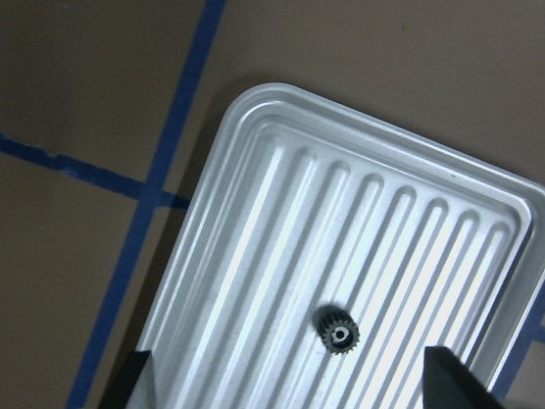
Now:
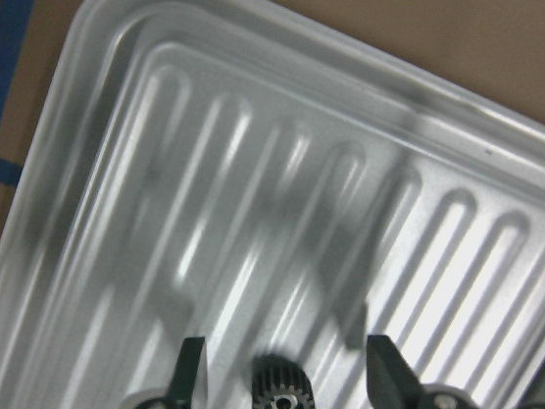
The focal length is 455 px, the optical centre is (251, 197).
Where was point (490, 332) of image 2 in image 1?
[461, 284]
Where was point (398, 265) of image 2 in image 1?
[404, 245]
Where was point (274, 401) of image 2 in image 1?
[335, 333]
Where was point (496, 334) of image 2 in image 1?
[464, 286]
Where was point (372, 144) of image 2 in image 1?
[387, 174]
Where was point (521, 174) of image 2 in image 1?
[473, 188]
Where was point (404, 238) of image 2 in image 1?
[407, 229]
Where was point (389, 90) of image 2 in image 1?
[395, 144]
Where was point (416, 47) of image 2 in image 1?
[409, 119]
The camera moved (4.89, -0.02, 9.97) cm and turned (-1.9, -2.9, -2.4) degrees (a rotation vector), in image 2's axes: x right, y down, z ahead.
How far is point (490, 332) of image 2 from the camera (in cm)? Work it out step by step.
Same point in image 1: (461, 284)
Lens distortion: small
Corrected for the turn = (461, 284) rotated by (1.9, 2.9, 2.4) degrees = (485, 280)
Parallax in y = 280 - 332 = -52 px
Pixels from centre = 280 - 197 = 83 px
Depth = (focal length * move down - pixels from centre * move ahead) / parallax = (455 * (-0.02) - 83 * 9.97) / (-52) = (-9.1 - 827.51) / (-52) = -836.61 / (-52) = 16.1 cm
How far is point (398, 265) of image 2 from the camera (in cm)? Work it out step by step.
Same point in image 1: (404, 245)
Lens distortion: small
Corrected for the turn = (404, 245) rotated by (1.9, 2.9, 2.4) degrees = (428, 237)
Parallax in x = 428 - 398 = 30 px
Pixels from centre = 428 - 251 = 177 px
Depth = (focal length * move right - pixels from centre * move ahead) / parallax = (455 * 4.89 - 177 * 9.97) / 30 = (2224.95 - 1764.69) / 30 = 460.26 / 30 = 15.3 cm
